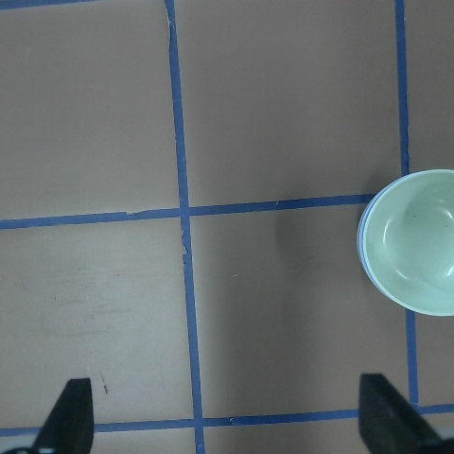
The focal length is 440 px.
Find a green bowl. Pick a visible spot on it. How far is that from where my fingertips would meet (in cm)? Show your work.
Where the fingertips would meet: pixel (222, 386), depth ≈ 16.0 cm
Green bowl: pixel (423, 240), depth ≈ 46.8 cm
Forward = object depth − fingertip depth = 46.8 − 16.0 = 30.8 cm
Right of the fingertips ≈ 23.8 cm
Down from the fingertips ≈ -4.5 cm
Distance = √(forward² + right² + down²) = √(30.8² + 23.8² + (-4.5)²) = 39.2 cm
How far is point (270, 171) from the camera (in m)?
0.476
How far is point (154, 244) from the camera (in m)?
0.485
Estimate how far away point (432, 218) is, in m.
0.462
